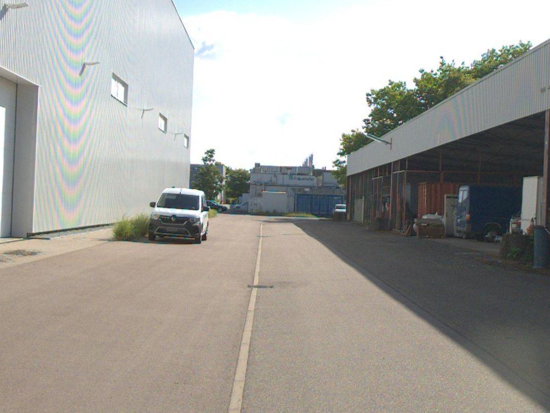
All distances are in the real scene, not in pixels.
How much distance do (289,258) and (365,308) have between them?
1111 cm

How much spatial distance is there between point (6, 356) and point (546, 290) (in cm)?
1012

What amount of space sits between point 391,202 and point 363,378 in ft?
134

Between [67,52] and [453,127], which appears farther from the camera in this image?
[453,127]

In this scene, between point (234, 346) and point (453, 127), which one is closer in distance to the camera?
point (234, 346)

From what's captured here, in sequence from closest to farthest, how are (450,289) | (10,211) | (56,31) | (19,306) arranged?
1. (19,306)
2. (450,289)
3. (10,211)
4. (56,31)

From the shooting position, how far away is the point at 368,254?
24.6 meters

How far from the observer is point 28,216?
2473 centimetres

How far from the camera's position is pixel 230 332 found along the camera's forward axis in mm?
9745

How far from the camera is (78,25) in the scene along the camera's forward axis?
96.5 ft

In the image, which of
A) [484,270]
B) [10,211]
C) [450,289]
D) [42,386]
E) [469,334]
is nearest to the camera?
[42,386]

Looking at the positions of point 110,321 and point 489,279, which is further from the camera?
point 489,279

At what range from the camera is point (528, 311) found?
11.7 m

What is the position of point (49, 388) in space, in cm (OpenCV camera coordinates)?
(-176, 136, 640)

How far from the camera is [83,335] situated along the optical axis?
8786 millimetres

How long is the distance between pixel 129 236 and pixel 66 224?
10.9ft

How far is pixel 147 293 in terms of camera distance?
1326 cm

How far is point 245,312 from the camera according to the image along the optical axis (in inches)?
461

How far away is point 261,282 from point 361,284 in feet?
7.02

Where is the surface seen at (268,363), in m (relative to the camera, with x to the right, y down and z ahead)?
(-0.06, 1.44, 7.87)

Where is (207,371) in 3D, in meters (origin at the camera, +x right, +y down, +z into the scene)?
(-0.61, 1.42, 7.39)

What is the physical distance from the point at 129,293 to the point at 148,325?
3121 mm

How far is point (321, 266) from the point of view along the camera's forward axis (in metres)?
19.9
